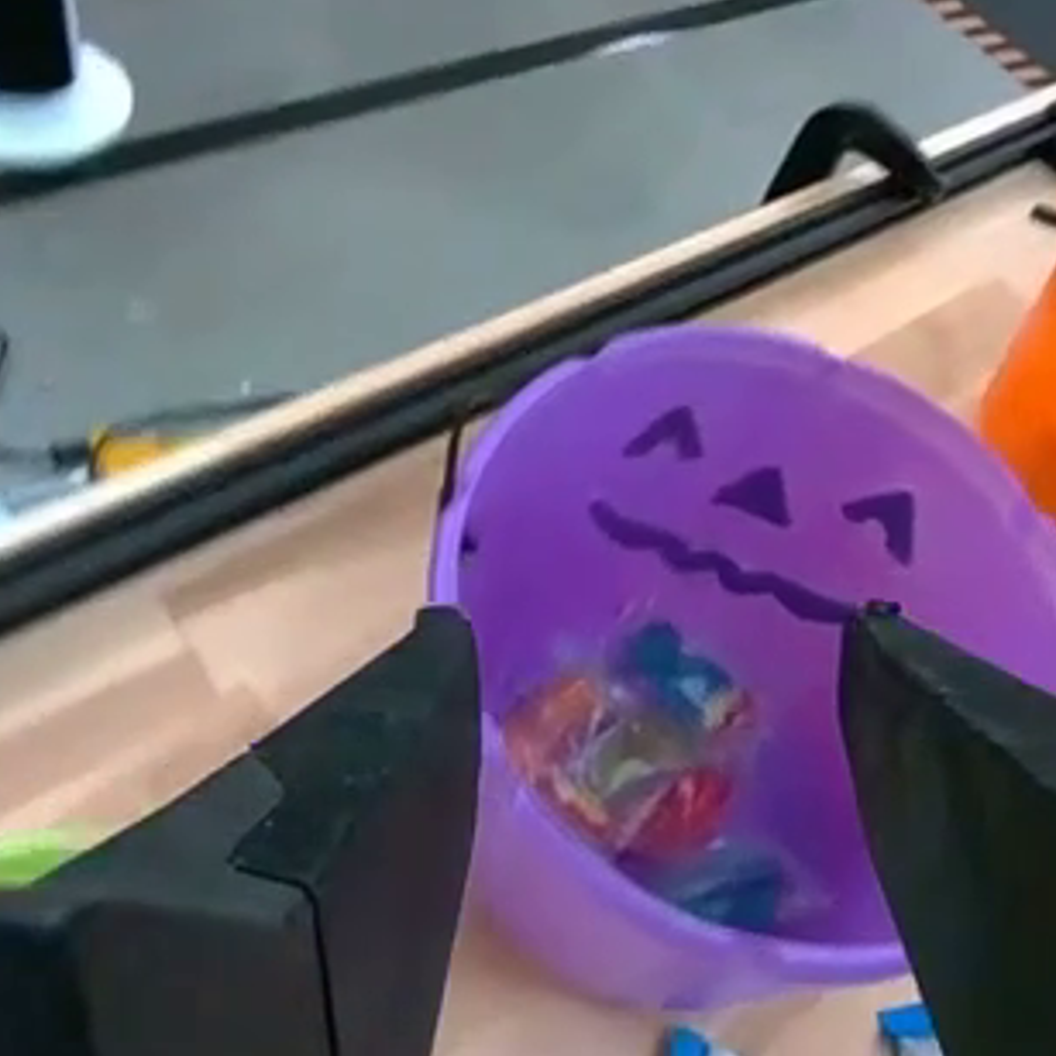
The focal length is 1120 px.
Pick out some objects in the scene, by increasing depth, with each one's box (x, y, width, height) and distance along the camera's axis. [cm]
1. blue candy wrapper: [626, 843, 169, 89], 35.2 cm
2. red candy wrapper: [626, 767, 107, 93], 35.7 cm
3. red candy wrapper: [502, 674, 107, 97], 36.5 cm
4. blue candy wrapper: [616, 623, 137, 117], 39.1 cm

